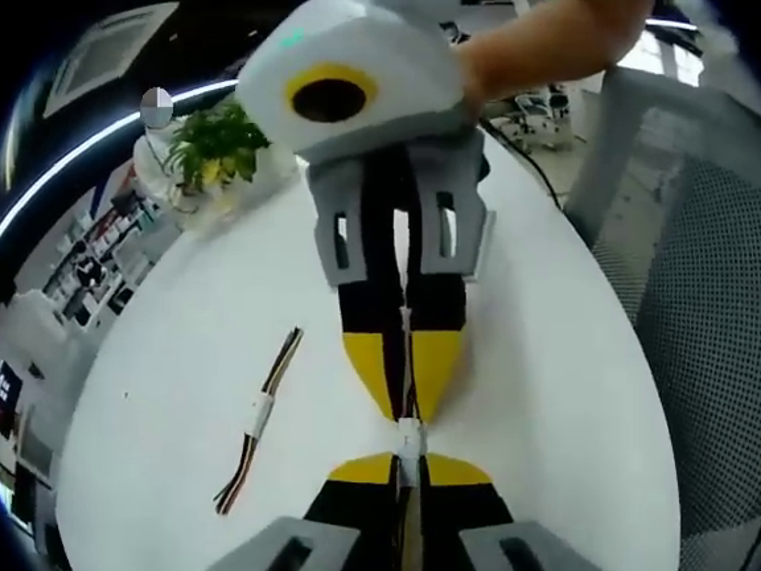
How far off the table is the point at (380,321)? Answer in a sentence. Measured up from the table, the point at (380,321) is at 0.057 m.
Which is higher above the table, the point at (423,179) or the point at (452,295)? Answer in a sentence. The one that's higher is the point at (423,179).
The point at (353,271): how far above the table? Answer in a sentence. The point at (353,271) is 0.073 m above the table.
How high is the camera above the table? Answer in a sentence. The lens's height over the table is 0.140 m.
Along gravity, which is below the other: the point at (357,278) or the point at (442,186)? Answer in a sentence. The one that's lower is the point at (357,278).
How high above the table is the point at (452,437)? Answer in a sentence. Relative to the table, the height of the point at (452,437) is 0.000 m.
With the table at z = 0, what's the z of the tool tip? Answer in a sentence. To bring its tips level with the table, the hand must descend 0.017 m.
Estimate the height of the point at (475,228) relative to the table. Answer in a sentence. Measured up from the table, the point at (475,228) is at 0.082 m.
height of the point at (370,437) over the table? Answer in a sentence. Relative to the table, the height of the point at (370,437) is 0.000 m.
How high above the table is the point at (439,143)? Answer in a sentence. The point at (439,143) is 0.113 m above the table.
